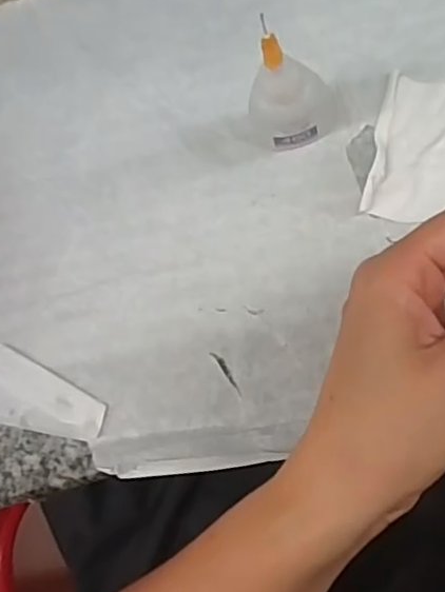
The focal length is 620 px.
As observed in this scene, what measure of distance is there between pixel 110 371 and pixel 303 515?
0.434ft

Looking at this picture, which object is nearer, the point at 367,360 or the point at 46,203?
the point at 367,360

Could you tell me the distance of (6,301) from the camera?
0.989 feet

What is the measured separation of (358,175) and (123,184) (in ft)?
0.356

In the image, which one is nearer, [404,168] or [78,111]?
[404,168]

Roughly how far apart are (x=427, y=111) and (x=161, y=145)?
0.393 ft

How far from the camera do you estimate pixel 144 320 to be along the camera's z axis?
28.6 cm

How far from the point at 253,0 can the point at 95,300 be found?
0.157 meters

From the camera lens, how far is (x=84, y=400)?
28.9 cm

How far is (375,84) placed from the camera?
263 mm

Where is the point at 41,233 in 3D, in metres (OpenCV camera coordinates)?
(-0.086, -0.030, 0.300)

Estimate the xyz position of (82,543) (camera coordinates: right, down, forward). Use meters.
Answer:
(-0.088, 0.157, 0.407)

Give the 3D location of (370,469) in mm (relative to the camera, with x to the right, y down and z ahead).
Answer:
(43, 50, 179)

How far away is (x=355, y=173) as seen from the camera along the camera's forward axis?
0.265m

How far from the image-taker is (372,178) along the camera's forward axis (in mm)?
254

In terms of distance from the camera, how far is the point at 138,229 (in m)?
0.289

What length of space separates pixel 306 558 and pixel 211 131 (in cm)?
18.2

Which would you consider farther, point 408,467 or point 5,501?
point 5,501

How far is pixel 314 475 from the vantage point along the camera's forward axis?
0.617 ft

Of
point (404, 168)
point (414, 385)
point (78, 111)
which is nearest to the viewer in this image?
point (414, 385)

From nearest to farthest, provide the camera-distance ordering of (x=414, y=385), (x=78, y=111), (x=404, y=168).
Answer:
1. (x=414, y=385)
2. (x=404, y=168)
3. (x=78, y=111)

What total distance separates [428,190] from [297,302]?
7.4 cm

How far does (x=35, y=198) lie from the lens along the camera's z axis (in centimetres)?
30.1
